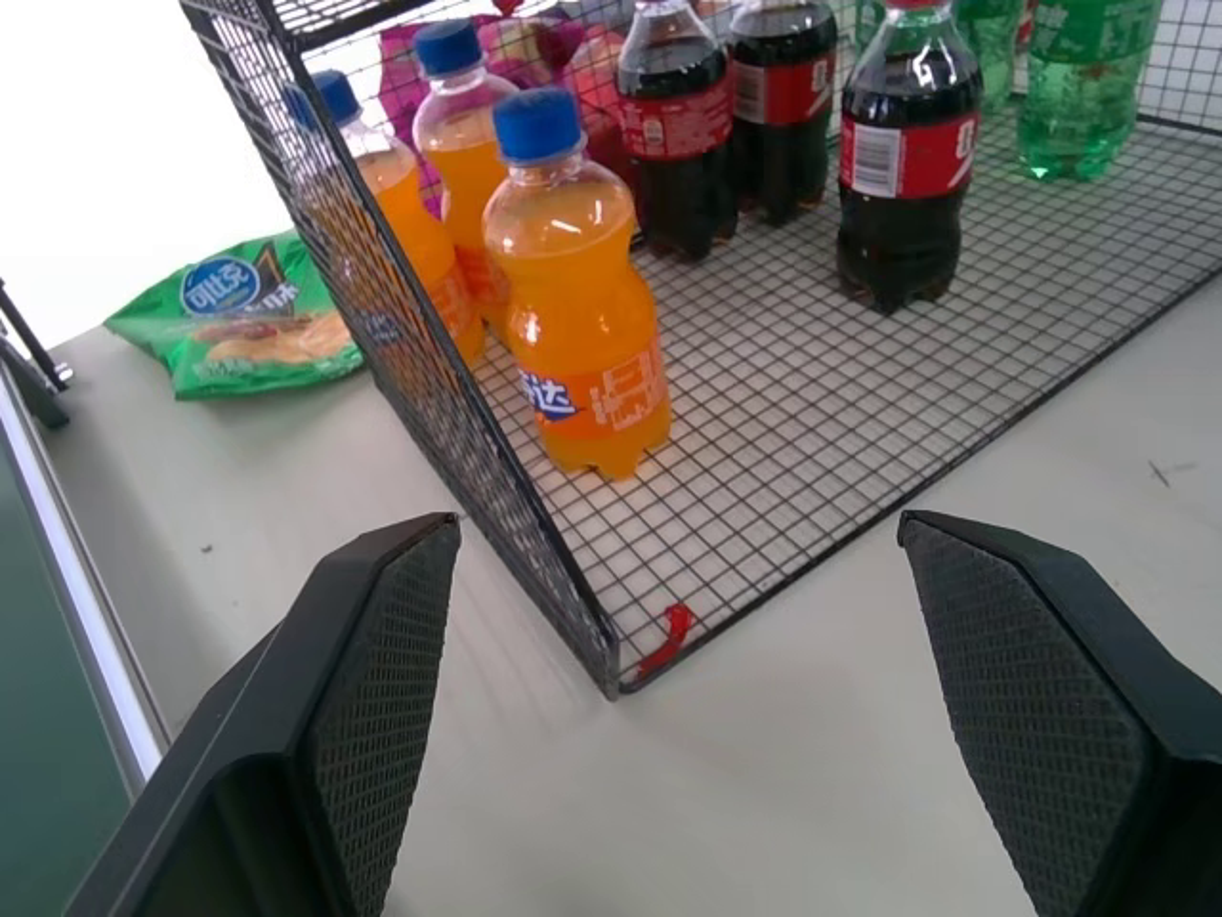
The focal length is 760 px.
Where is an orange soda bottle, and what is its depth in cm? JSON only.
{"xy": [562, 218], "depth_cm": 26.5}
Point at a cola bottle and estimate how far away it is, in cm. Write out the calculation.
Position in the image: (913, 94)
Edge pixels: (840, 153), (972, 159)
Span in pixels = sqrt((972 - 840)**2 + (159 - 153)**2) = 132 px
Physical span ~ 5.7 cm
Distance from the camera = focal length * physical span / span in pixels = 760 * 5.7 / 132 = 32.8 cm
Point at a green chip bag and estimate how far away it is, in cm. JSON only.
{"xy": [243, 323], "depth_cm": 46.4}
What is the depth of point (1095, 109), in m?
0.40
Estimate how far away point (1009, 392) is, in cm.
32.8
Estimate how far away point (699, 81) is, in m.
0.37
